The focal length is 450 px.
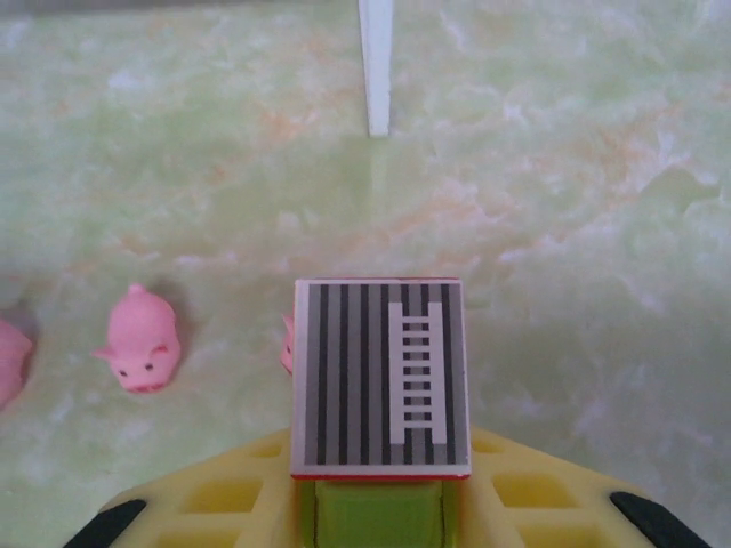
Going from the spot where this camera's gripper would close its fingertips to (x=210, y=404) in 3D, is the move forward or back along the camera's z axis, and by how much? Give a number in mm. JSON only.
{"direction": "forward", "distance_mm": 122}

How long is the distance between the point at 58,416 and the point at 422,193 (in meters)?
0.220

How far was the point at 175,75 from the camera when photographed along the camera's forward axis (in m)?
0.298

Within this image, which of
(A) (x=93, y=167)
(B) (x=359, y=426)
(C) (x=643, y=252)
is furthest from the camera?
(A) (x=93, y=167)

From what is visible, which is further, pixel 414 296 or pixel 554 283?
pixel 554 283

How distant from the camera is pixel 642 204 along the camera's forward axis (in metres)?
0.256

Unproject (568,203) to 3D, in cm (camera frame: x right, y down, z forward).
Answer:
(11.5, -4.1, 25.6)

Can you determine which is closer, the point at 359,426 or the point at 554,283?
the point at 359,426

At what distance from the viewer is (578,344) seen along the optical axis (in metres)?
0.224

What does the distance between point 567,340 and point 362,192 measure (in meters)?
0.137

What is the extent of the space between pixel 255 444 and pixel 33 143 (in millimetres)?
296

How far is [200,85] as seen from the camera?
29.5 cm

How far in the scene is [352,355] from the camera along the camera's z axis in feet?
0.230

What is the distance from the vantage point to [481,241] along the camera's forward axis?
0.247m

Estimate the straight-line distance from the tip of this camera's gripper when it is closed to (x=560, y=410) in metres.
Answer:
0.152

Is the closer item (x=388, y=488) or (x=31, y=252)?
(x=388, y=488)

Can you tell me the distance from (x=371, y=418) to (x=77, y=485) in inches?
8.00

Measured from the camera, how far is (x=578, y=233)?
24.9cm

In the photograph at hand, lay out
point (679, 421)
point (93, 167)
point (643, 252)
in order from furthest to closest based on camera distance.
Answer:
point (93, 167)
point (643, 252)
point (679, 421)

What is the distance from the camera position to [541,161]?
26.8cm

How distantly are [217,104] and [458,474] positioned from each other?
0.937ft

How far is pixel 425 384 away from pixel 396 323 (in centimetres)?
1.0

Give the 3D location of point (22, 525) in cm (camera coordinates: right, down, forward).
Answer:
(-15.3, 11.1, 19.5)

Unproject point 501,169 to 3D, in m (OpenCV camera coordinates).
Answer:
(0.080, -0.063, 0.266)

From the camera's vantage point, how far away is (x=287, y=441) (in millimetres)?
84

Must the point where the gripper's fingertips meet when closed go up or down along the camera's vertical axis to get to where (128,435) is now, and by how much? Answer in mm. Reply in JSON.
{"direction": "down", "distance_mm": 40}

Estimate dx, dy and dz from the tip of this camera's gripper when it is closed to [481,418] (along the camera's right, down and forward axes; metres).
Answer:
(0.052, 0.032, 0.118)
